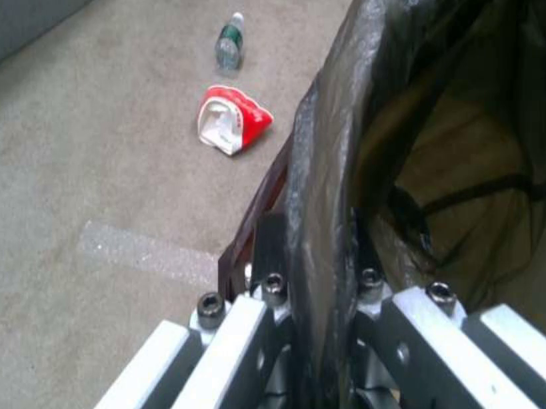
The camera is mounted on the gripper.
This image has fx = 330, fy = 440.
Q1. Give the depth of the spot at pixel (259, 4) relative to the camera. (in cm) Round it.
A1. 101 cm, roughly.

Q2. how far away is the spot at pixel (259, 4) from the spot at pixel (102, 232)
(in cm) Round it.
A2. Best guess: 73 cm.

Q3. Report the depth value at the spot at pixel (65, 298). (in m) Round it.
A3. 0.47 m or so.

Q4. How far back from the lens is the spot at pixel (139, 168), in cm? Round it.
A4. The spot at pixel (139, 168) sits about 60 cm away.

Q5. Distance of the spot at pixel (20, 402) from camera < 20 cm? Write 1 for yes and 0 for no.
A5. 0

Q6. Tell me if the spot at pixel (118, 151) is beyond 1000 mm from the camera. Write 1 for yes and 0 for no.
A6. 0

